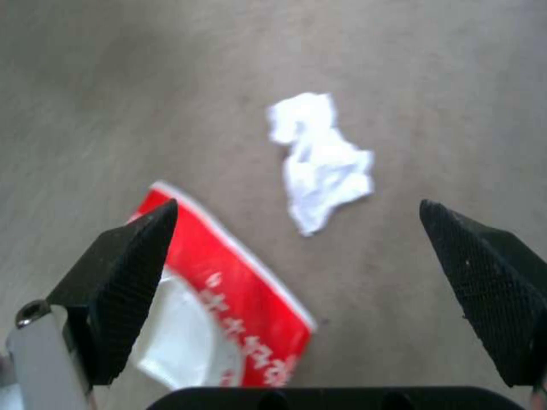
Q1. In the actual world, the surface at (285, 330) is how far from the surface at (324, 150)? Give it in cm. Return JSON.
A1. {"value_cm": 13.7}

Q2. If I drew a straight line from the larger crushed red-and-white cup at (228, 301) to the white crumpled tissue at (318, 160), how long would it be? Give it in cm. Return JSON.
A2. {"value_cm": 13.3}

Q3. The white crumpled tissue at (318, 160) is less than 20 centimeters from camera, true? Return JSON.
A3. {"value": false}

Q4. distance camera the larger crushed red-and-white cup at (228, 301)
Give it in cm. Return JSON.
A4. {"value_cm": 24.1}

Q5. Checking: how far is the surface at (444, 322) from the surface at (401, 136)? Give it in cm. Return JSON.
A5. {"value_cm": 15.0}

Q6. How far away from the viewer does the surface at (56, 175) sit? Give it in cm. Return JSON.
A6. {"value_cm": 25.2}

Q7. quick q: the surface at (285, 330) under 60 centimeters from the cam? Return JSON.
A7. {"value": true}

